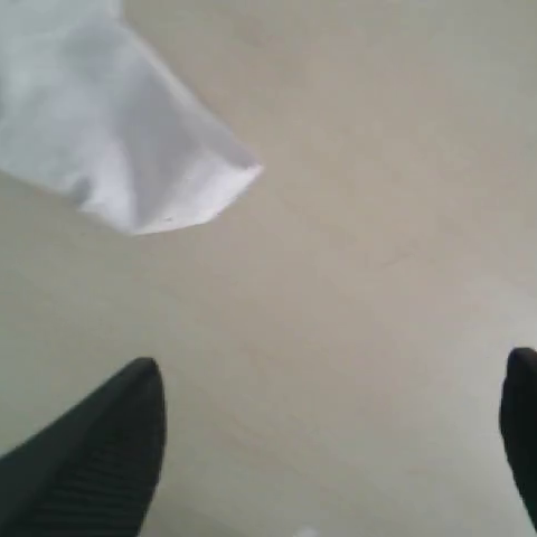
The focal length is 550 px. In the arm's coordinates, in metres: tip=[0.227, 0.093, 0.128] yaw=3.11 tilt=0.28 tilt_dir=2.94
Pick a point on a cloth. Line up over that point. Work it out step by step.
Cloth: pixel (87, 118)
Spot straight below the gripper: (246, 197)
Gap right in the image ≈ -0.059 m
Gap up in the image ≈ 0.035 m
Image right, in the arm's axes = (cos(yaw), sin(yaw)) = (cos(3.11), sin(3.11)) = (-1.000, 0.032)
Image up, in the arm's axes = (-sin(yaw), cos(yaw)) = (-0.032, -1.000)
Move = gap right × image right + gap up × image up = -0.059 × (-1.000, 0.032) + 0.035 × (-0.032, -1.000) = (0.058, -0.037) m
Goal = tip + move = (0.227, 0.093) + (0.058, -0.037) = (0.285, 0.056) m
Distance to move = √(0.058² + (-0.037)²) = 0.069 m
Lined up before moving (within 0.02 m)? 0.069 ≥ 0.02, so no
